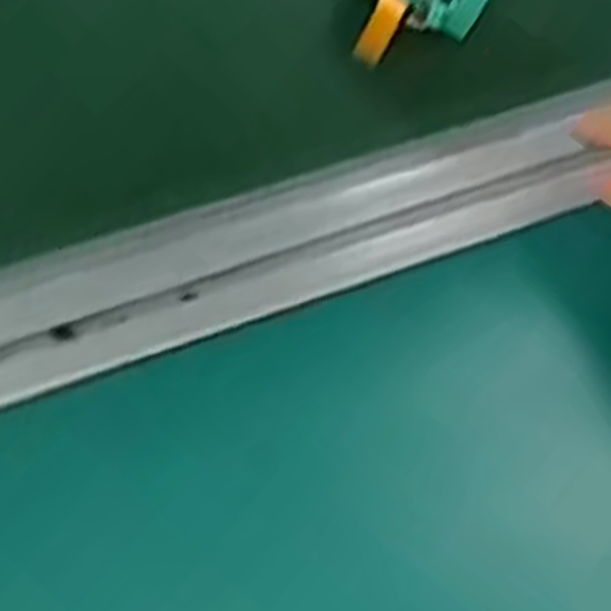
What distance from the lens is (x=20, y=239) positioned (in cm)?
75.9

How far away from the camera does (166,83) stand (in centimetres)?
72.4

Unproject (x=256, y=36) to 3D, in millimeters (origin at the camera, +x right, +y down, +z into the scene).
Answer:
(-30, -165, 694)

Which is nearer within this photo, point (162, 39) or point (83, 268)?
point (83, 268)

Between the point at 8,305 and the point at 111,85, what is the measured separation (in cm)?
29.8

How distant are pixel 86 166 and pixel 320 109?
16.0cm

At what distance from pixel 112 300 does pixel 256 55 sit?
0.923 ft

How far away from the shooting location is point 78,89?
733 millimetres

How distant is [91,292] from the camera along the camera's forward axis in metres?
0.468

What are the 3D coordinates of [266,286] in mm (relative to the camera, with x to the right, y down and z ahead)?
(-16, -8, 471)

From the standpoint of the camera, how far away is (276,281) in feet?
1.547

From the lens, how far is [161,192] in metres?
0.750

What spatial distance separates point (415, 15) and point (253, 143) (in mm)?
258

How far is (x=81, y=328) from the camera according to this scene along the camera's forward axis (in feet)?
1.536

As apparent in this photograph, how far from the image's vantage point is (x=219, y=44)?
70.4cm

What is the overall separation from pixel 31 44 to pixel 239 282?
0.329 m

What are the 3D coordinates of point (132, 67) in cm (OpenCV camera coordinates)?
(-11.0, -15.1, 72.3)

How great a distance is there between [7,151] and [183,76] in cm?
12.6

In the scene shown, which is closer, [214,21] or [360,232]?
[360,232]

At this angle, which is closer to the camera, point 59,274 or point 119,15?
point 59,274

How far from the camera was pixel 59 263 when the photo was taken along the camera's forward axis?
1.540ft
